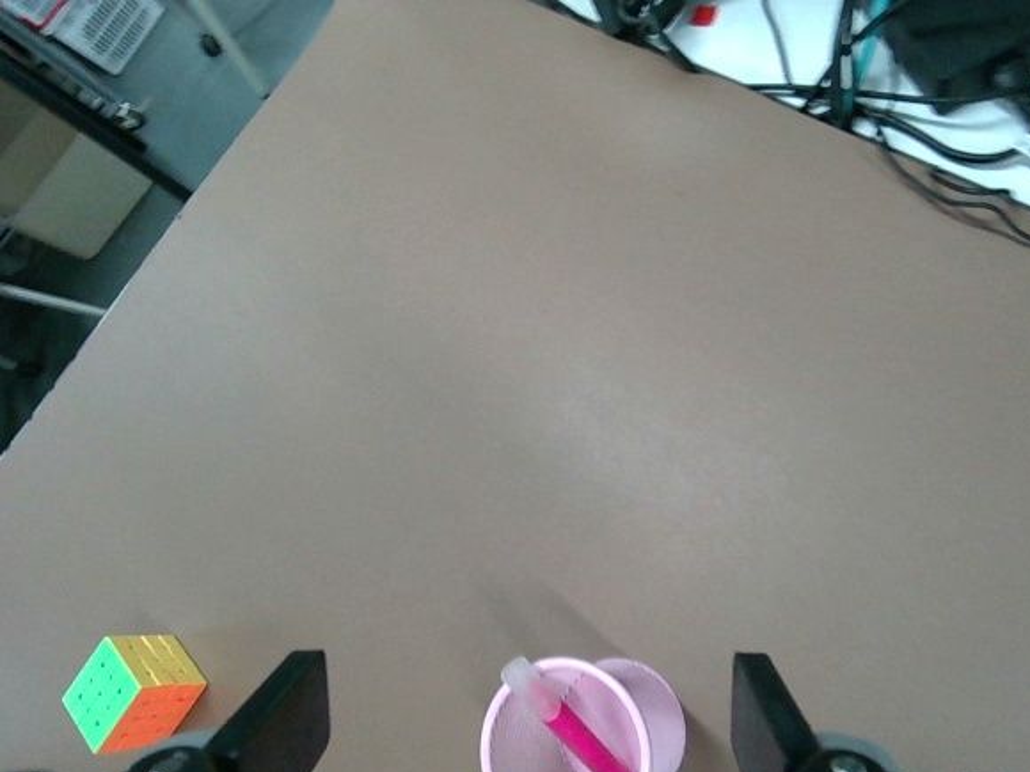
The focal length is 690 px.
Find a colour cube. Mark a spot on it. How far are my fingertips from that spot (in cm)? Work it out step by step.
Where the fingertips would meet: pixel (530, 693), depth ≈ 16.4 cm
Colour cube: pixel (132, 691), depth ≈ 49.4 cm
Ahead = object depth - fingertip depth = 49.4 - 16.4 = 33.0 cm
Right of the fingertips ≈ -30.9 cm
Down from the fingertips ≈ 12.5 cm
Distance = sqrt(ahead^2 + right^2 + down^2) = sqrt(33.0^2 + (-30.9)^2 + 12.5^2) = 46.9 cm
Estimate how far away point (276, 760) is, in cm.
12.4
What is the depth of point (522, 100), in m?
0.581
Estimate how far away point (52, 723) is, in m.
0.595
